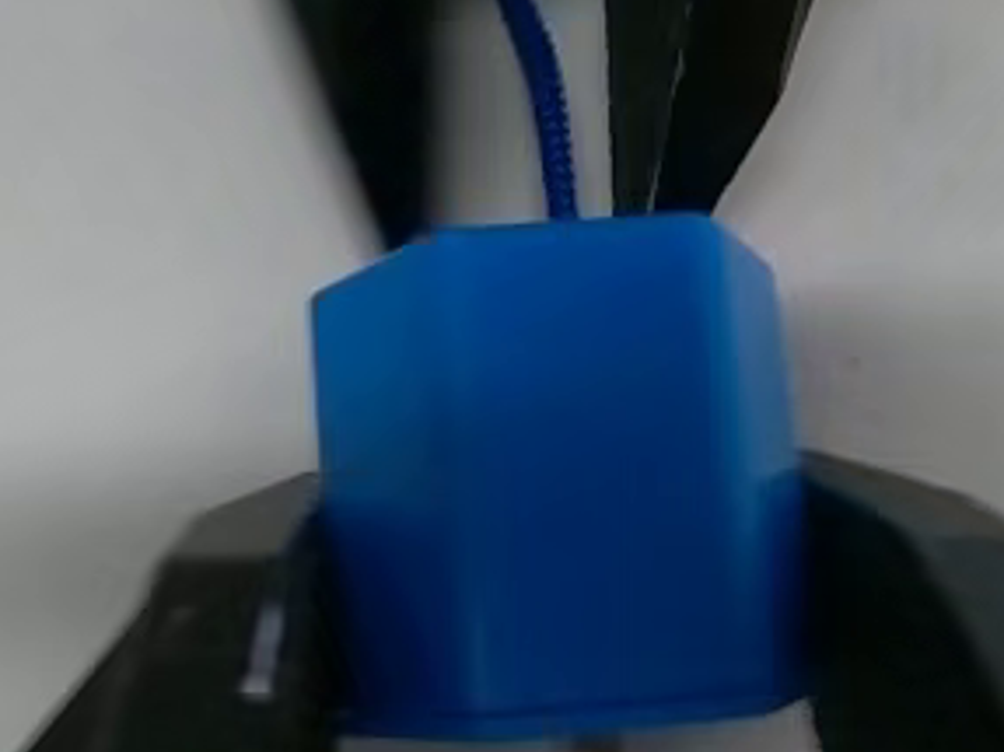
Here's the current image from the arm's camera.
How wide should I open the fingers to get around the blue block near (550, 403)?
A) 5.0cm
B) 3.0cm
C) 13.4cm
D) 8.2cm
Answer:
B)
